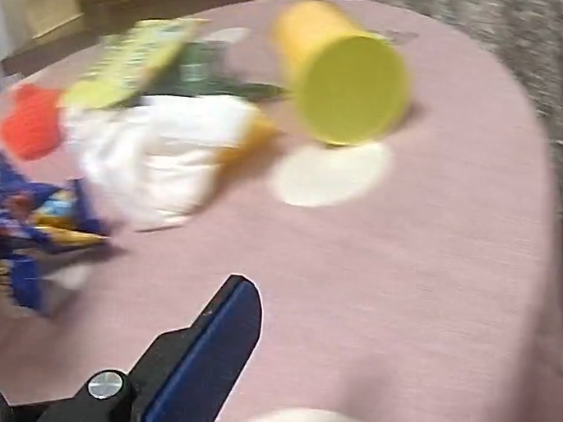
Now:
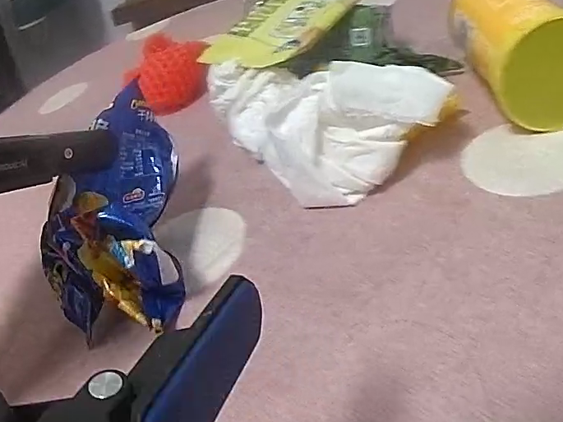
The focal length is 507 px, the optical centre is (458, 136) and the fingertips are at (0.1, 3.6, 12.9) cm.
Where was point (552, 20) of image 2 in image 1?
[344, 40]
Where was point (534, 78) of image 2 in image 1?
[331, 96]
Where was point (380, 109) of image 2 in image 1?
[188, 136]
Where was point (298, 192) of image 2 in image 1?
[132, 218]
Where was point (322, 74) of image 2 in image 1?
[143, 108]
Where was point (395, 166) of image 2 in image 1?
[212, 188]
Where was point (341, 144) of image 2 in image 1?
[159, 171]
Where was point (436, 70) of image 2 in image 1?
[253, 97]
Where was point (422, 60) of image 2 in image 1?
[244, 89]
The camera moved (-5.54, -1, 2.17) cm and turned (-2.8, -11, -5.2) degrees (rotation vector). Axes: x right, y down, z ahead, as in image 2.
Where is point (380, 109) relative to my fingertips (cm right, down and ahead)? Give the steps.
Match in image 1: (188, 136)
Lens distortion: too large to triangulate
Depth ≈ 24.8 cm
Right of the camera = (x − centre x) × depth ÷ focal length = (380 − 458) × 24.8 ÷ 507 = -3.8 cm
Down from the camera = (y − centre y) × depth ÷ focal length = (109 − 136) × 24.8 ÷ 507 = -1.3 cm
Offset = (right, down, depth) − fingertips = (-3.8, -1.3, 24.8) − (0.1, 3.6, 12.9) = (-3.9, -4.9, 11.9) cm
Is that point where the fingertips would close? no
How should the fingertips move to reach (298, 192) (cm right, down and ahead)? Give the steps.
Match in image 1: (132, 218)
Lens distortion: too large to triangulate
Depth ≈ 25.4 cm
Right of the camera ≈ -8.3 cm
Down from the camera ≈ 2.9 cm
Offset = (right, down, depth) − fingertips = (-8.3, 2.9, 25.4) − (0.1, 3.6, 12.9) = (-8.4, -0.7, 12.5) cm
Is that point where the fingertips would close? no
